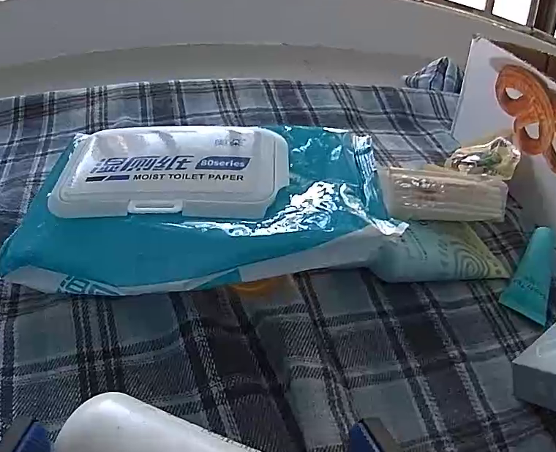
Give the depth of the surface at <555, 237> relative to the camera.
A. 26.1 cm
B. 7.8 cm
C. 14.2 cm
A. 26.1 cm
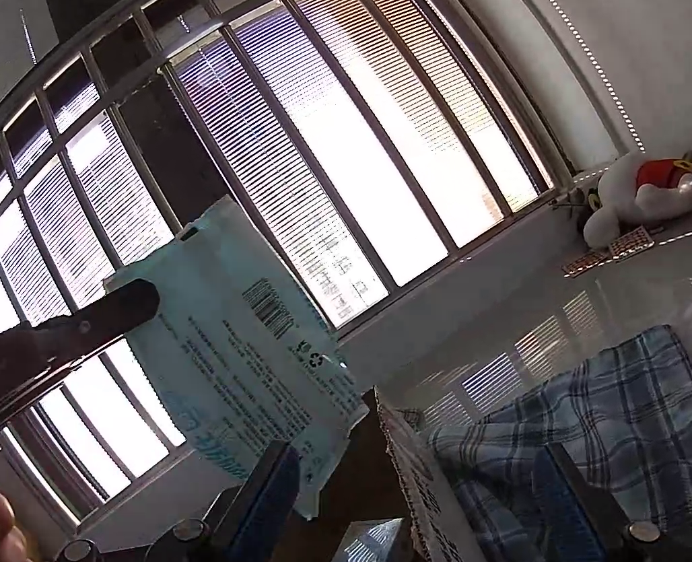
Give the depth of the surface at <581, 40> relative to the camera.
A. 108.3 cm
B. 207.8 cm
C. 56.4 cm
C. 56.4 cm
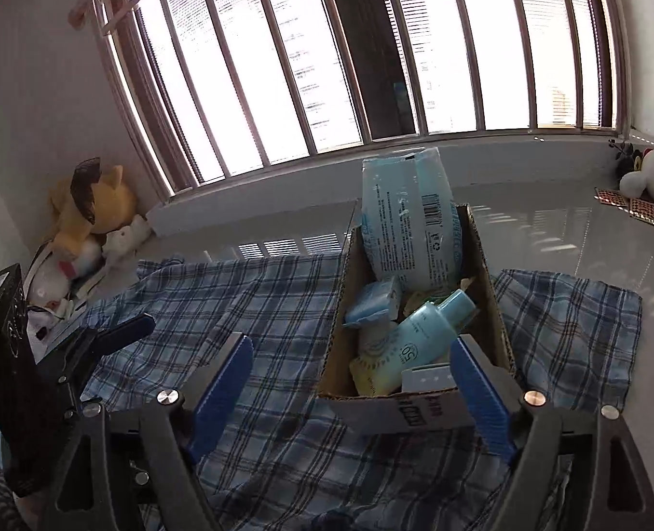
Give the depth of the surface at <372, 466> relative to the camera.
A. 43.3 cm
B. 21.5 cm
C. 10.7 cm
B. 21.5 cm
